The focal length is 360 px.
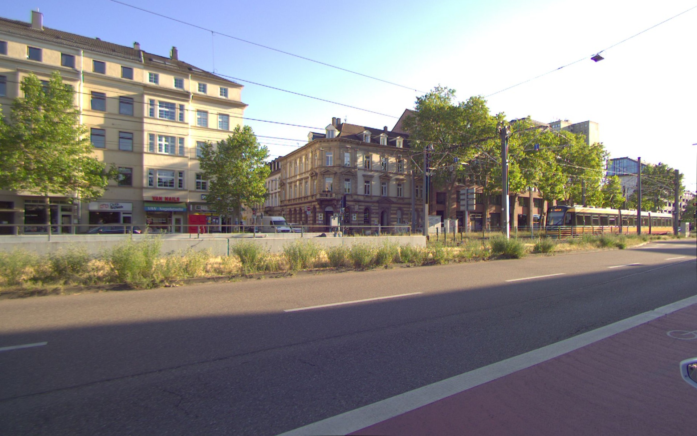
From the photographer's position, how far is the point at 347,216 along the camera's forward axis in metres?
52.6

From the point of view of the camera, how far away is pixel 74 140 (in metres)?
28.2

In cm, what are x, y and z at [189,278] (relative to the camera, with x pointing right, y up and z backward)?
(-351, -120, -774)

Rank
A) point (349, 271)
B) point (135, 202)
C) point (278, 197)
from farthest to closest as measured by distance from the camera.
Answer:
1. point (278, 197)
2. point (135, 202)
3. point (349, 271)

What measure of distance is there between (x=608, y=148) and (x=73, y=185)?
81.6 meters

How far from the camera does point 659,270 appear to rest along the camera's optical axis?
11.2 meters

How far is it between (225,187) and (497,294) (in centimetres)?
3010

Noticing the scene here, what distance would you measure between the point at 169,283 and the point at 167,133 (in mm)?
34673

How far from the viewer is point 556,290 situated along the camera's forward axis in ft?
25.6

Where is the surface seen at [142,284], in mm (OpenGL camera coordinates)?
(-4175, -1233, -7156)

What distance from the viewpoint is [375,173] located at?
54976 millimetres

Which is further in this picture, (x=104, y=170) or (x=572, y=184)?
(x=572, y=184)

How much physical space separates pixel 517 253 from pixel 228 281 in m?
11.5

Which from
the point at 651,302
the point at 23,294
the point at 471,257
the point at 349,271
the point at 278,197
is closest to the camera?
the point at 23,294

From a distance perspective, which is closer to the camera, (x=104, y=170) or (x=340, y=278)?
(x=340, y=278)

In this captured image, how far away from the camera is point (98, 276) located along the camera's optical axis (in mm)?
7296

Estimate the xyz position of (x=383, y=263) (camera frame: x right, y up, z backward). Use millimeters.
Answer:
(991, -1238, -10777)

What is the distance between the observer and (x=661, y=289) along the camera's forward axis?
803 centimetres

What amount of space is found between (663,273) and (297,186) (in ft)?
173

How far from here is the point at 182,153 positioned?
37732mm

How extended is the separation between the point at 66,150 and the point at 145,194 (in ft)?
31.4

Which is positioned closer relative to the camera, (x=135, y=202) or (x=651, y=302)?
(x=651, y=302)

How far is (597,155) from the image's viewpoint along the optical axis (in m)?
67.4
